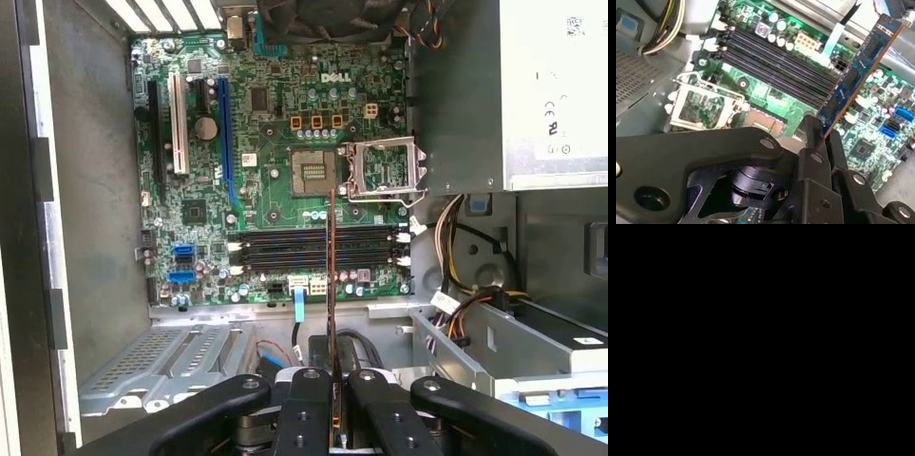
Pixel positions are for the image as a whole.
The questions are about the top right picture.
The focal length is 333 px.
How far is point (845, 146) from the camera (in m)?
0.368
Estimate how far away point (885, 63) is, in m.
0.333
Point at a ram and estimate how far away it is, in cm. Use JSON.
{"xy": [859, 75], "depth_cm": 15.3}
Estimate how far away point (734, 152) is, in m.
0.101
